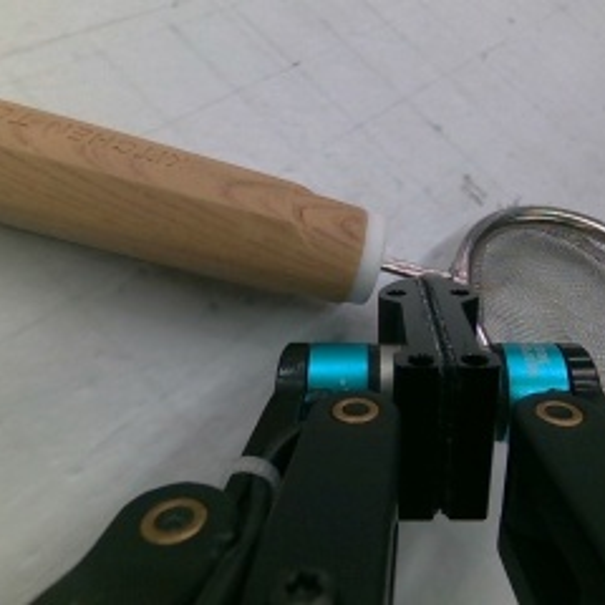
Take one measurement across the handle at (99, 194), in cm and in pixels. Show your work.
Actual size ≈ 2.0 cm
Opposite edges: (86, 243), (116, 131)
Size in the image = √((116 - 86)² + (243 - 131)²) = 116 px
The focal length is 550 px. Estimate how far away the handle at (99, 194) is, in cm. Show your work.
Depth = focal length · actual size / size in the image = 550 · 2.0 / 116 = 9.5 cm
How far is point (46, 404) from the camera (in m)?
0.086
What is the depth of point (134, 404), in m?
0.091
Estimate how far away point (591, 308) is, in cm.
13.0
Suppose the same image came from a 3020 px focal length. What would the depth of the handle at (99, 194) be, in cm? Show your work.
Depth = focal length · actual size / size in the image = 3020 · 2.0 / 116 = 52.1 cm
